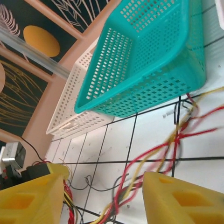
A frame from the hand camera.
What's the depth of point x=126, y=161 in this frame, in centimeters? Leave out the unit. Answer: 34.4
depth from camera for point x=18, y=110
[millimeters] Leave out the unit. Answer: 795
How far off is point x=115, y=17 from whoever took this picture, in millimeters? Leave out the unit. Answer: 526
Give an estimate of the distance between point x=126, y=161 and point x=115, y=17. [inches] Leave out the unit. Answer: 15.9
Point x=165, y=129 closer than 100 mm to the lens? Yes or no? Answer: No
